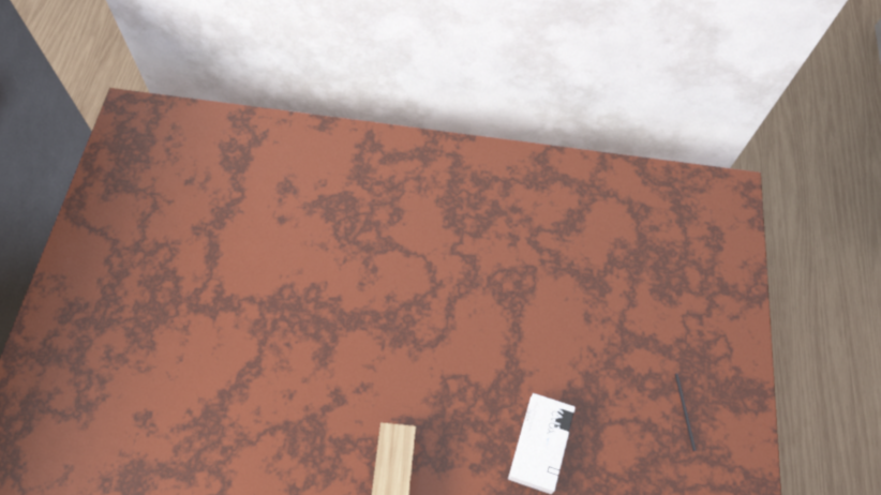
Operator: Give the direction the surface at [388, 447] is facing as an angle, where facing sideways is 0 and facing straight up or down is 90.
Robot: 90 degrees.
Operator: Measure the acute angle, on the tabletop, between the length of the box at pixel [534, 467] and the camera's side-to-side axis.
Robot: 72 degrees.
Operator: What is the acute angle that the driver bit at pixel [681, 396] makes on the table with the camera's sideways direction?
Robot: 85 degrees.
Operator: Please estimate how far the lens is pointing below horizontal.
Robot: 63 degrees.
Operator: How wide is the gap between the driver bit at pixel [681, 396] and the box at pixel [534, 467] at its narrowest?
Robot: 0.118 m.
